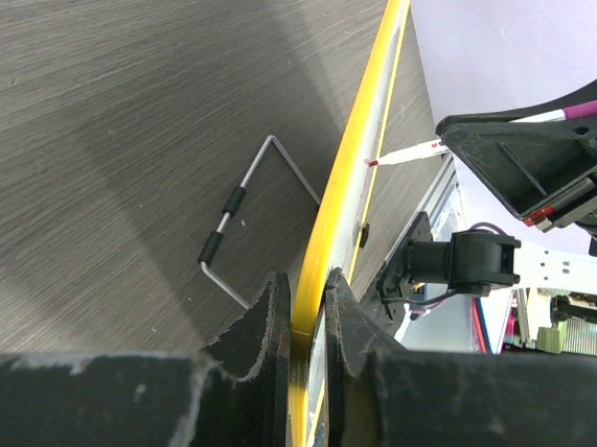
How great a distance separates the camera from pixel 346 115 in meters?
0.49

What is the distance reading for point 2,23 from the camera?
0.709ft

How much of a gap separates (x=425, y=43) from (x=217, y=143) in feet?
1.74

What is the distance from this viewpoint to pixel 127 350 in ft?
0.87

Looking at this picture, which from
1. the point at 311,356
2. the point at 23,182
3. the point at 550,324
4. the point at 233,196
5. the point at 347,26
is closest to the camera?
the point at 311,356

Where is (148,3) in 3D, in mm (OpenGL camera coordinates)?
(-101, 149, -282)

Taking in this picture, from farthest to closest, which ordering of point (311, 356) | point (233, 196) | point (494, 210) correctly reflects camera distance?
point (494, 210) > point (233, 196) > point (311, 356)

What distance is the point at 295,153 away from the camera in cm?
41.0

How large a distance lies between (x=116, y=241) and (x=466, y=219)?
77.6 cm

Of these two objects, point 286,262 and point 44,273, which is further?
point 286,262

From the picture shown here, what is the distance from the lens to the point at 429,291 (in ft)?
2.17

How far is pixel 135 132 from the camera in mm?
274

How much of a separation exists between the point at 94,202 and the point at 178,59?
12.2 centimetres

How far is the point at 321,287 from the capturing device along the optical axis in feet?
0.38

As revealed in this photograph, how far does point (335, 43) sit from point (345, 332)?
1.458 feet

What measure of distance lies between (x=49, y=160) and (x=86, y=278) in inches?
2.78

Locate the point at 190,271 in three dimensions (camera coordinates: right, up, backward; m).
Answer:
(-0.080, -0.035, -0.308)

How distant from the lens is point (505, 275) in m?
0.51

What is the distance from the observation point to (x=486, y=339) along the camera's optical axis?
37.45 inches

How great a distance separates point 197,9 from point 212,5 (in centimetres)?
1.8

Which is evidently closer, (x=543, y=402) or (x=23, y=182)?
(x=543, y=402)

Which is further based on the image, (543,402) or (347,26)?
(347,26)

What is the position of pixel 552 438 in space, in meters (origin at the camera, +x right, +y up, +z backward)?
(0.019, -0.016, -0.030)
